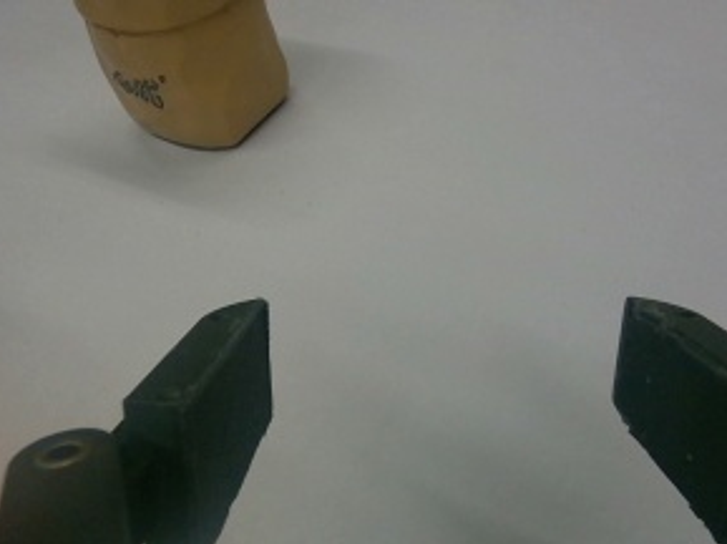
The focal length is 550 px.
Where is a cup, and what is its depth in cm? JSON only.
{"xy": [192, 64], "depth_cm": 22.0}
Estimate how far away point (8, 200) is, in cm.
25.4
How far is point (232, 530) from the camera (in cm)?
15.0
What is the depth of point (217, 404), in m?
0.074
